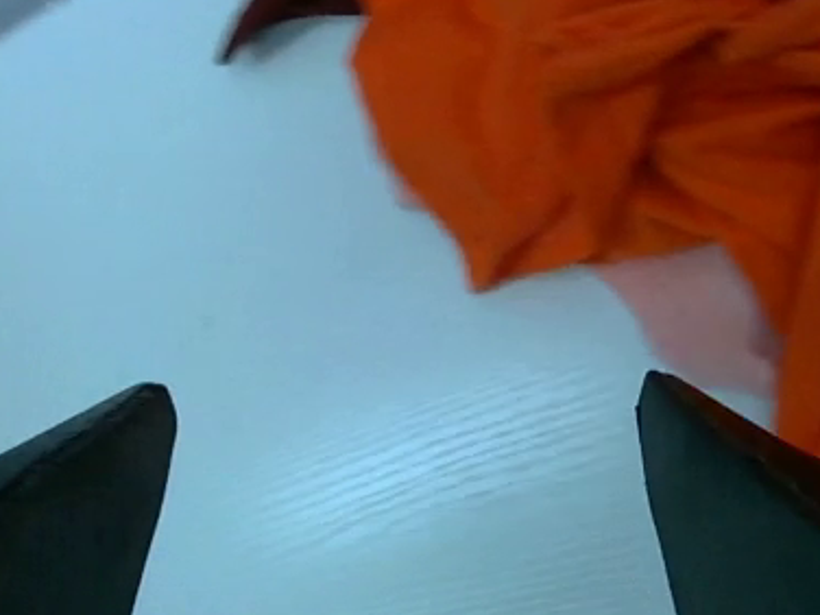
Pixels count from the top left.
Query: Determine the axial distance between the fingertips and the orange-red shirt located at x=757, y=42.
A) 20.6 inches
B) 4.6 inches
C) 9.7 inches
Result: B
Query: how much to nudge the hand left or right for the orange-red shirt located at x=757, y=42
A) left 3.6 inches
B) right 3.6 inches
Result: B
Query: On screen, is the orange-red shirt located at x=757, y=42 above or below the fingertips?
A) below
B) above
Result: B
